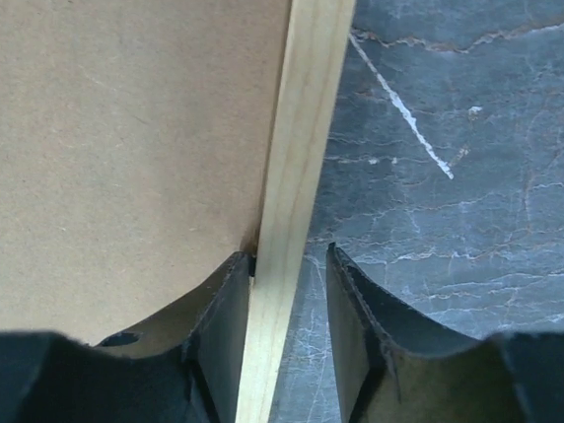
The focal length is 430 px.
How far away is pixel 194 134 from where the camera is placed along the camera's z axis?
0.432 ft

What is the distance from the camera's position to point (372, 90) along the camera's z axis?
0.129 metres

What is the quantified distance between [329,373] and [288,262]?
0.233ft

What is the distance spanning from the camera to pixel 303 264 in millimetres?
164

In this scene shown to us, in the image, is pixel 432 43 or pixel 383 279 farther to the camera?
pixel 383 279

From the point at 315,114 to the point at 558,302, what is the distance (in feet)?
0.422

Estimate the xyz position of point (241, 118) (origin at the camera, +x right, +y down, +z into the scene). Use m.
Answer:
(-0.012, -0.028, 0.129)

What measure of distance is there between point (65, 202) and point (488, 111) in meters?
0.141

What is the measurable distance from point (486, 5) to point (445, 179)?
0.054m

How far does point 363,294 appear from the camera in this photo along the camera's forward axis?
0.325ft

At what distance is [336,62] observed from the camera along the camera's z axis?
12.1cm

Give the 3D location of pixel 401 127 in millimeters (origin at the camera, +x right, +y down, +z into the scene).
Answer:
(38, -27, 135)

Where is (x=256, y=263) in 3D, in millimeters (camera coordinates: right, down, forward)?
(-9, 19, 155)

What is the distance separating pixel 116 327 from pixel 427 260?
127 mm

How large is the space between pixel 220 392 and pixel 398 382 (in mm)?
55

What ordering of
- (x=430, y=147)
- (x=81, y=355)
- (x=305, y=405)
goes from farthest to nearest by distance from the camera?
(x=305, y=405) > (x=430, y=147) > (x=81, y=355)

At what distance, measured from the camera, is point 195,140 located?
0.133 metres

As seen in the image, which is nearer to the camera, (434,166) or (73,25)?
(73,25)

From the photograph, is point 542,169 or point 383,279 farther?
point 383,279

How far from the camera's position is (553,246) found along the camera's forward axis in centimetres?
15.6

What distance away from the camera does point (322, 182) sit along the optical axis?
0.145 metres

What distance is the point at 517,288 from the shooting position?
0.167 m

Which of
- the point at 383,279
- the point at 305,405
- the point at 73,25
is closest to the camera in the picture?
the point at 73,25
